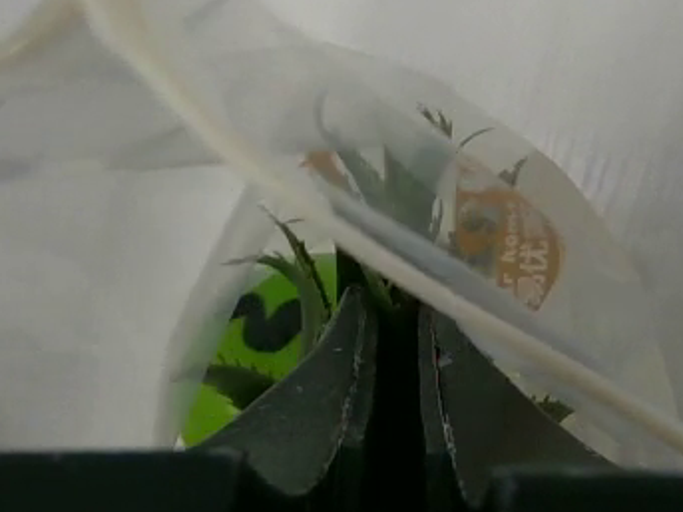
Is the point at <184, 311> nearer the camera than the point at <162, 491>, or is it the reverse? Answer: That's the point at <162, 491>.
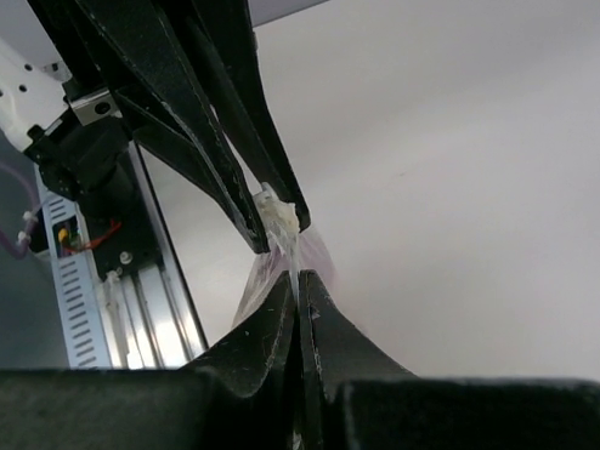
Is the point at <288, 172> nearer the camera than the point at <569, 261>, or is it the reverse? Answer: That's the point at <288, 172>.
